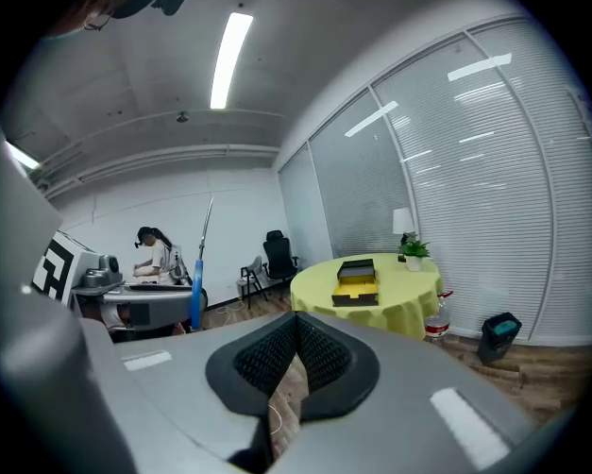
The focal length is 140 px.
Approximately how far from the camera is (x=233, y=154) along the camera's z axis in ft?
7.306

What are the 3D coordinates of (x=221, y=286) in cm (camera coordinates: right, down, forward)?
(-136.2, 90.4, 236.5)

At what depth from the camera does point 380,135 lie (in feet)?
3.387

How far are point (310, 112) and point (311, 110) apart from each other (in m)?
0.031

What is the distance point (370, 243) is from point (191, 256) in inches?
108.24

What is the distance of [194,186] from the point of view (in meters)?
2.242

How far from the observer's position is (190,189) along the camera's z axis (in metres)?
2.212

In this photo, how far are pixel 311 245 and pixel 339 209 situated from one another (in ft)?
2.760

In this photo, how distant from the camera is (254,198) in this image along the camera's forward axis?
2.709 m

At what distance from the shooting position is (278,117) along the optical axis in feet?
7.614

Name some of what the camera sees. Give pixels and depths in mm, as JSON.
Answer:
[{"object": "container", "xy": [356, 283], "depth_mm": 730}]

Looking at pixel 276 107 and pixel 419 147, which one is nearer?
pixel 419 147

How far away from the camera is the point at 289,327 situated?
9.8cm

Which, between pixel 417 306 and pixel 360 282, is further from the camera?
pixel 360 282

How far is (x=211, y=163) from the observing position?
2.383 meters

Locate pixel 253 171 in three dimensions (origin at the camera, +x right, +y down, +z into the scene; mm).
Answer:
(-877, -1352, 2728)

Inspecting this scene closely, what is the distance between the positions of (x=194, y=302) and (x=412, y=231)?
1.169 meters

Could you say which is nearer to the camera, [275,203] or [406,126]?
[406,126]
